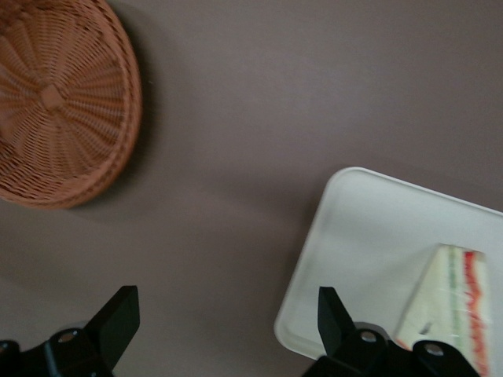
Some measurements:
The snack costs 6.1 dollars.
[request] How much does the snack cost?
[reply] 6.1 dollars
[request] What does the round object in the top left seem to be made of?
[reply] It seems to be made of woven wicker or a similar material.
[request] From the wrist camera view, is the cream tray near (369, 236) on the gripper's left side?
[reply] Nope
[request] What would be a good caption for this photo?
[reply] A robot gripper reaches over a table with two containers, one of them holding a wrapped item.
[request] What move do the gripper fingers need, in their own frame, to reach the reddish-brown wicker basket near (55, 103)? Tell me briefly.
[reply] Should be 0.255 m left, 0.130 m up and 0.273 m forward.
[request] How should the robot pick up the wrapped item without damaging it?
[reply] Gently, with a light grip
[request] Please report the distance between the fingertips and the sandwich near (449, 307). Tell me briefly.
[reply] roughly 0.346 m
